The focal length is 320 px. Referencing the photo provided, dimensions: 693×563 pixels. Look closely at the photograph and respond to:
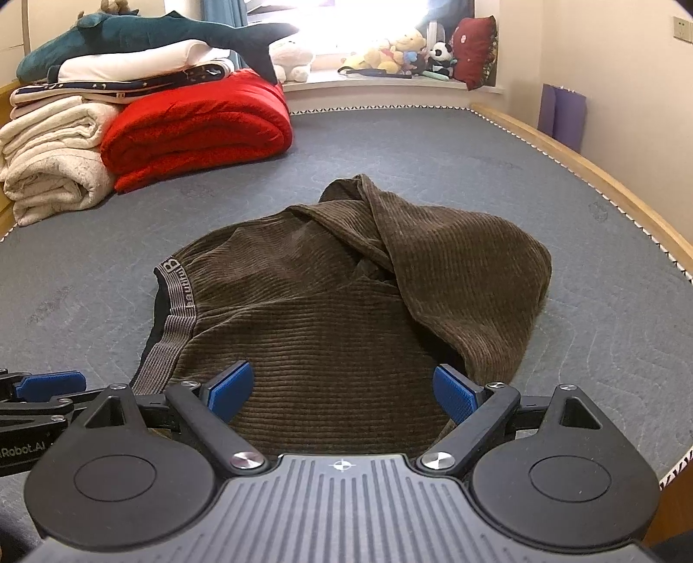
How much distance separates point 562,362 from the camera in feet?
1.075

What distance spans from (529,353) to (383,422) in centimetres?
19.5

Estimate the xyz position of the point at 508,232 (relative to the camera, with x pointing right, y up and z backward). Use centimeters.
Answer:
(20.1, 8.6, -37.8)

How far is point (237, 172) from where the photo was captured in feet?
2.564

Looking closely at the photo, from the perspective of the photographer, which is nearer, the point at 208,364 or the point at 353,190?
the point at 208,364

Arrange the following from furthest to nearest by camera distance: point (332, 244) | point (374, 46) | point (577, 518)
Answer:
point (374, 46), point (332, 244), point (577, 518)

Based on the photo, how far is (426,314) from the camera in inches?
13.09

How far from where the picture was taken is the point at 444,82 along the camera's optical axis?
3.945 ft

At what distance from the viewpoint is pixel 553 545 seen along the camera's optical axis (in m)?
0.033

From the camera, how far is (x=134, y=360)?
346mm

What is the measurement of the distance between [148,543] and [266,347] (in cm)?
31.2

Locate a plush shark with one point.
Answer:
[143,34]

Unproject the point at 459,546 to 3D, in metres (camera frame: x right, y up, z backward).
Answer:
(0.017, -0.038, -0.037)

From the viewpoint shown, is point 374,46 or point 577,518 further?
point 374,46

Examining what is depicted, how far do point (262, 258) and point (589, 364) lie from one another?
18.23 inches

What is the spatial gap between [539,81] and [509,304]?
1562 mm

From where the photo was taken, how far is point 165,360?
32.8cm

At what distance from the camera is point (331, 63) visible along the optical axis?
1.391 metres
